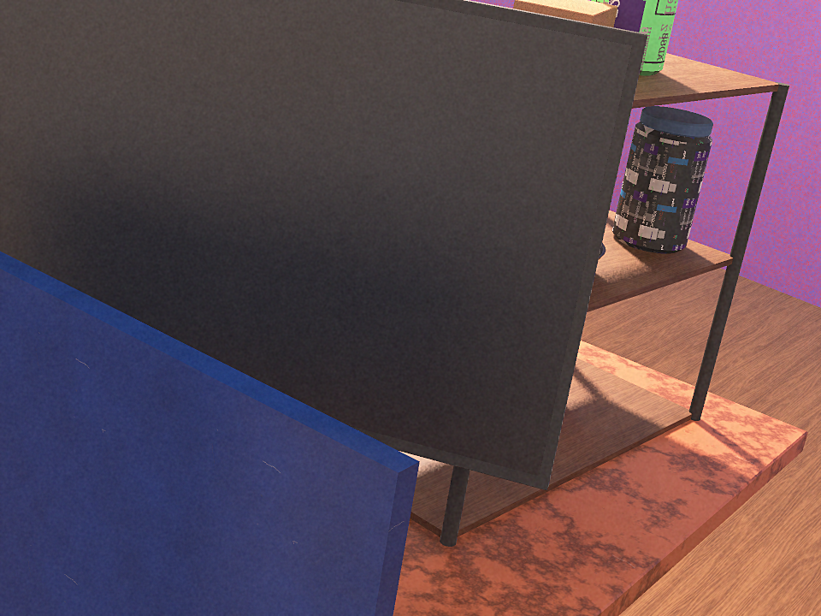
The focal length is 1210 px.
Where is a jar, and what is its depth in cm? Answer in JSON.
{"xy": [663, 180], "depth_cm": 132.2}
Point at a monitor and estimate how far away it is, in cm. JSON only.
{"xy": [331, 197], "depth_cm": 96.6}
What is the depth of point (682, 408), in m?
1.470
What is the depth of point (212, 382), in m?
0.735
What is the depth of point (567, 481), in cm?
127.2
